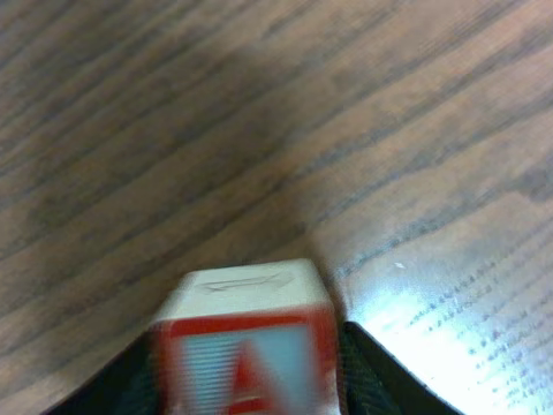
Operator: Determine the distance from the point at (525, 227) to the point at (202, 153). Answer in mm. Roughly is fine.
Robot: 83
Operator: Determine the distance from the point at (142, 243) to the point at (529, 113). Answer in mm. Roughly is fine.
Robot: 100
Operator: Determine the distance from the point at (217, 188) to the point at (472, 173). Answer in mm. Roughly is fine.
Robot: 63
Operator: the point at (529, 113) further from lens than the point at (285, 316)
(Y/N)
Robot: Y.
